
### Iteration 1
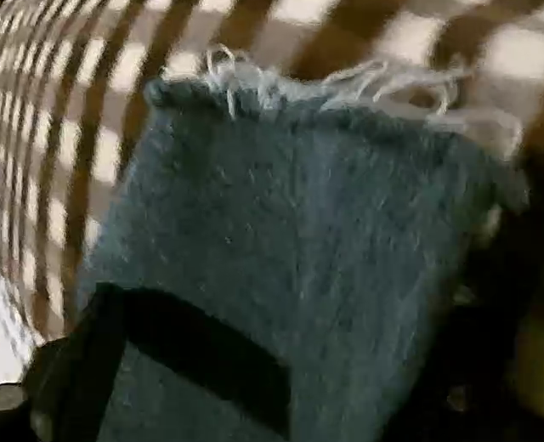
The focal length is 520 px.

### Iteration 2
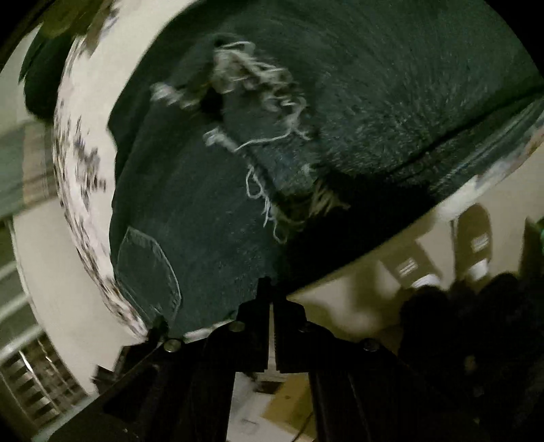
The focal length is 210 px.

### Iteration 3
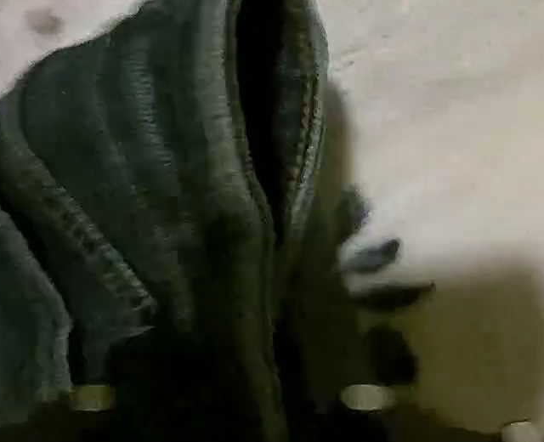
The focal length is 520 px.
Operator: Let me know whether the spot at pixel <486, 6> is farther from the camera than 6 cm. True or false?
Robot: true
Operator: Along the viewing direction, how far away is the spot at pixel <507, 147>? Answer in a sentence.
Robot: I'd say 13.7 cm.
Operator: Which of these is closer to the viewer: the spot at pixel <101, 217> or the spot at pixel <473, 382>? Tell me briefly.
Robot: the spot at pixel <101, 217>
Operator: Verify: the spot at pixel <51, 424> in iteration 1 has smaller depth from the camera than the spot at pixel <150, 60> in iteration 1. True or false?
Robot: true
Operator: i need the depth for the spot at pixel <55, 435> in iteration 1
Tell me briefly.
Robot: About 7.0 cm.
